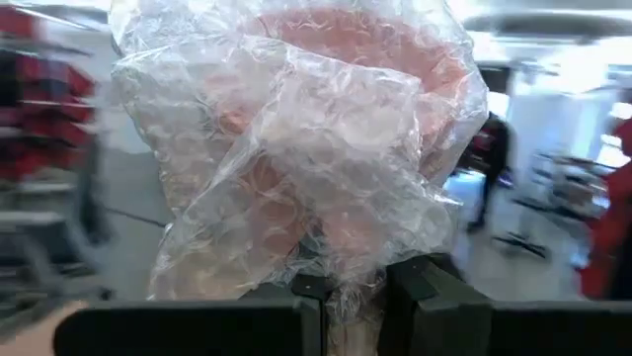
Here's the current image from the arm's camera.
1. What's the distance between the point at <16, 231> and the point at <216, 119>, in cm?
Around 163.5 centimeters, point to point.
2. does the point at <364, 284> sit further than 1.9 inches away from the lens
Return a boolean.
True
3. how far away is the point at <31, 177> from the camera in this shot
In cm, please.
About 217.4 centimeters from the camera.
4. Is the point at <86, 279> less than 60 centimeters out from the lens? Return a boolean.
False
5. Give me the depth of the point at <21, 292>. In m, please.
Looks like 1.160 meters.
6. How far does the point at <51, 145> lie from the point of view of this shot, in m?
It's about 2.289 meters away.
